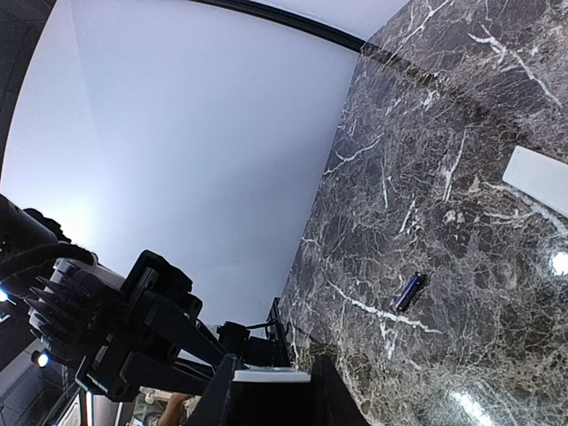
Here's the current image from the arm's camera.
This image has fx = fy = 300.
is the spot at (120, 148) further away than 1000 mm from cam
A: Yes B: No
=> B: No
Which is further off, the spot at (536, 155) or the spot at (34, 98)?
A: the spot at (34, 98) B: the spot at (536, 155)
=> A: the spot at (34, 98)
From where this photo was taken, how far away is the spot at (256, 209)?
A: 764 mm B: 3417 mm C: 1615 mm
=> A: 764 mm
how about the spot at (487, 251), is it farther than 290 mm from the camera
A: No B: Yes
=> A: No
I'd like to know the distance between the spot at (34, 98) and the spot at (536, 155).
A: 145 mm B: 1058 mm C: 545 mm D: 281 mm
=> B: 1058 mm
